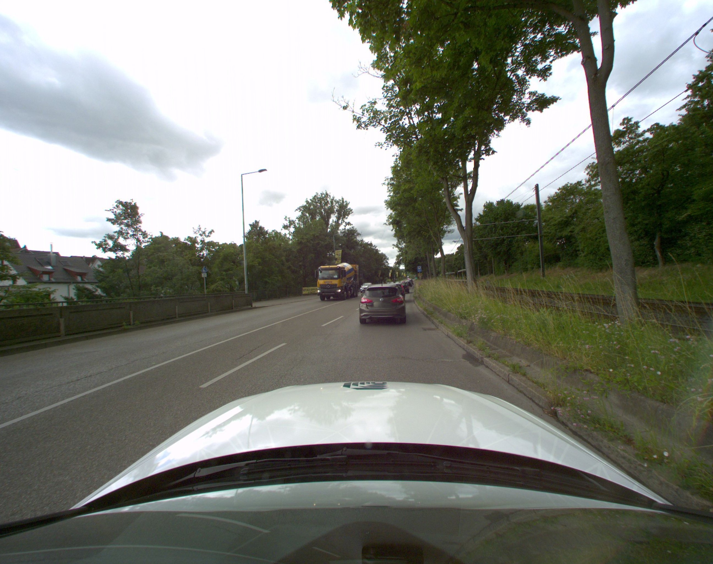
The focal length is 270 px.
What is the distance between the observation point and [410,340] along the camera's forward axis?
7127 millimetres

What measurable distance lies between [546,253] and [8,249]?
44226 mm

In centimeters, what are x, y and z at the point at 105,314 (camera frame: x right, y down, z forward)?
(-874, 113, 911)

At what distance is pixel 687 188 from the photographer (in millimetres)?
14651

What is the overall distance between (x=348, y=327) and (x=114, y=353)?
6.12 meters

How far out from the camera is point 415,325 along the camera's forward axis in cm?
943

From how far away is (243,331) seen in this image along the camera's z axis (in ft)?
29.4

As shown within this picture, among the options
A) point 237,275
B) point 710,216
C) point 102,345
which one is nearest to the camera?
point 102,345

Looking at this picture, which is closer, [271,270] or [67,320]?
[67,320]

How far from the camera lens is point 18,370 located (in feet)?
16.7

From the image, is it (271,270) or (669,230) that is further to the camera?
(271,270)

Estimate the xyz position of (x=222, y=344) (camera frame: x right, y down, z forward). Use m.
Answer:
(-3.71, 1.68, 7.10)

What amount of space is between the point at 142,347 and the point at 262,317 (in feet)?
19.9

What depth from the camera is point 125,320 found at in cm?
979

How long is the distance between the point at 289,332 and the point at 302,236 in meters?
37.6

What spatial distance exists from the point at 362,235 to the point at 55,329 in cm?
5896

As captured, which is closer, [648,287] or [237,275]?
[648,287]

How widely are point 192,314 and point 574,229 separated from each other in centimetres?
3294

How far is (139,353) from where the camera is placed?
6.28m

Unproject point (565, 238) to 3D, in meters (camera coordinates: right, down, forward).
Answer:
(21.53, -4.32, 28.12)

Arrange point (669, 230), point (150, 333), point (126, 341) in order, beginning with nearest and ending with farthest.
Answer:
point (126, 341) → point (150, 333) → point (669, 230)

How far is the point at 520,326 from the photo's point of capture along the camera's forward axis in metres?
4.56

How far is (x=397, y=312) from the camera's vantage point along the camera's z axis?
951 centimetres
